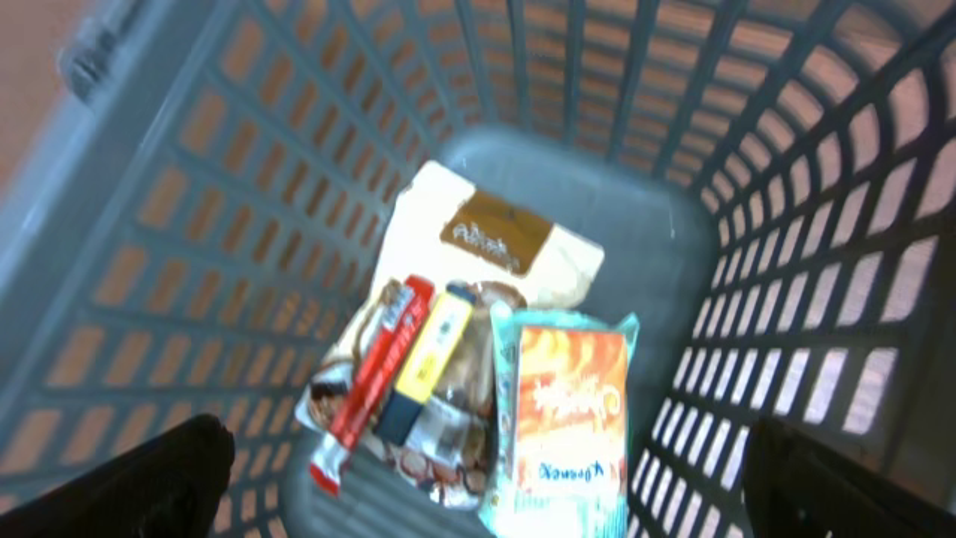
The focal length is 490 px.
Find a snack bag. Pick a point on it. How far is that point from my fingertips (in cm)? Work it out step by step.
Where the fingertips would meet: pixel (474, 442), depth ≈ 9.5 cm
Snack bag: pixel (556, 495), depth ≈ 22.7 cm
Ahead = object depth - fingertip depth = 22.7 - 9.5 = 13.2 cm
Right of the fingertips ≈ 3.7 cm
Down from the fingertips ≈ 7.2 cm
Total distance = √(ahead² + right² + down²) = √(13.2² + 3.7² + 7.2²) = 15.5 cm
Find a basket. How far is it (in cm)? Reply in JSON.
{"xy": [722, 132], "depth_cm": 27.9}
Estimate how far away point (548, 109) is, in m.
0.334
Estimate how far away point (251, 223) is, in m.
0.245
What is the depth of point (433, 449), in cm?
33.5
